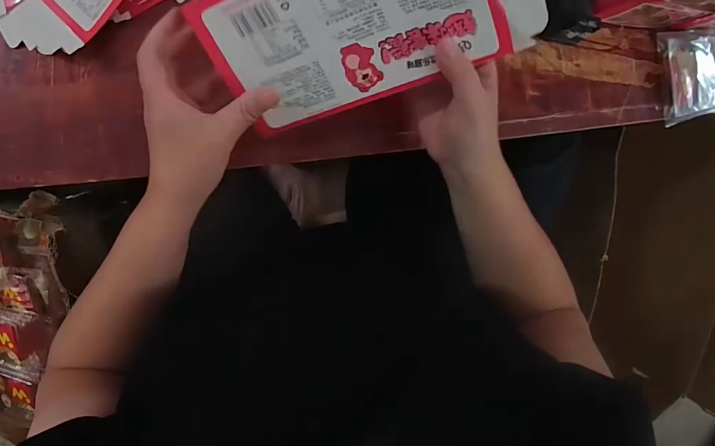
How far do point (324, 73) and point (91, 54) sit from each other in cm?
28.1

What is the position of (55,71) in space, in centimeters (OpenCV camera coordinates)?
(-32.4, -15.8, 35.7)

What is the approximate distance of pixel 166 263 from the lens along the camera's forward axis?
31.3 cm

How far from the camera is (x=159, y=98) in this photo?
0.266 metres

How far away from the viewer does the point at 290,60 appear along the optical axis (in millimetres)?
276

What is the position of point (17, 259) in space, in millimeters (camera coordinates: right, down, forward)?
(-568, 90, 562)

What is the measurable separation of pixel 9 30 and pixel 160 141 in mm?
301

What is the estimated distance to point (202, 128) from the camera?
27.6cm

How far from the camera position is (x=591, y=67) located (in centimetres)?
46.8

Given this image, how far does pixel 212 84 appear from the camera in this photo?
31.0cm

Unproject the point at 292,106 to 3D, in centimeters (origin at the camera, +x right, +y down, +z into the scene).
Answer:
(-4.7, -8.6, 30.6)

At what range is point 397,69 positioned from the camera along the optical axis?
0.283 metres

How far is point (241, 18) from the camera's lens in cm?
25.2

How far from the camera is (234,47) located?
26.9 cm
